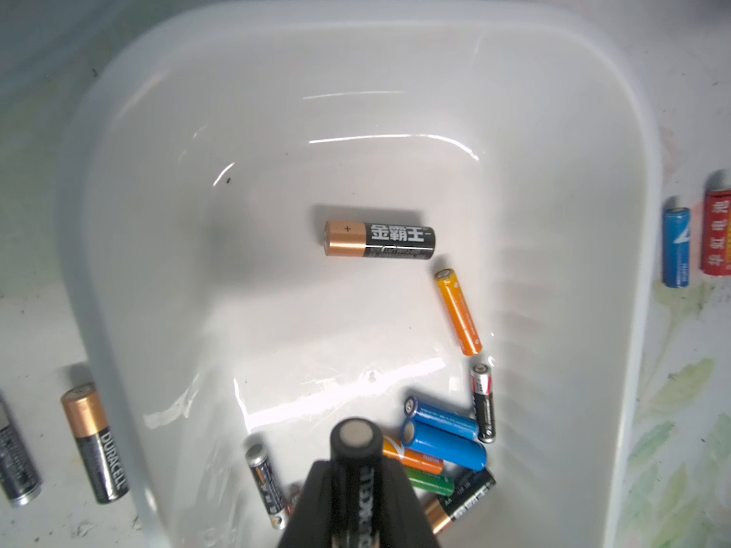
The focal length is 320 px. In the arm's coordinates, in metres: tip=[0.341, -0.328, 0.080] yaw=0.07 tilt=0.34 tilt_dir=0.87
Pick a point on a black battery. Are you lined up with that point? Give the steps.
Black battery: at (354, 475)
Spot straight below the gripper: (356, 462)
Gap right in the image ≈ -0.003 m
Gap up in the image ≈ 0.010 m (measured in the arm's xy plane; from this camera angle, the point appears below the landing spot)
Image right, in the arm's axes = (cos(yaw), sin(yaw)) = (cos(0.07), sin(0.07)) = (0.998, 0.070)
Image up, in the arm's axes = (-sin(yaw), cos(yaw)) = (-0.070, 0.998)
Move = gap right × image right + gap up × image up = -0.003 × (0.998, 0.070) + 0.010 × (-0.070, 0.998) = (-0.004, 0.010) m
Target = tip + move = (0.341, -0.328) + (-0.004, 0.010) = (0.337, -0.318) m
Length of the move = √((-0.004)² + 0.010²) = 0.011 m
Lined up (within 0.02 m)? 0.011 < 0.02, so yes
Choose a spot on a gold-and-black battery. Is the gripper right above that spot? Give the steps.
Gold-and-black battery: at (379, 239)
Spot straight below the gripper: (356, 462)
Gap right in the image ≈ 0.022 m
Gap up in the image ≈ 0.056 m
Image right, in the arm's axes = (cos(yaw), sin(yaw)) = (cos(0.07), sin(0.07)) = (0.998, 0.070)
Image up, in the arm's axes = (-sin(yaw), cos(yaw)) = (-0.070, 0.998)
Move = gap right × image right + gap up × image up = 0.022 × (0.998, 0.070) + 0.056 × (-0.070, 0.998) = (0.018, 0.057) m
Target = tip + move = (0.341, -0.328) + (0.018, 0.057) = (0.359, -0.271) m
Length of the move = √(0.018² + 0.057²) = 0.060 m
Lined up (within 0.02 m)? 0.060 ≥ 0.02, so no
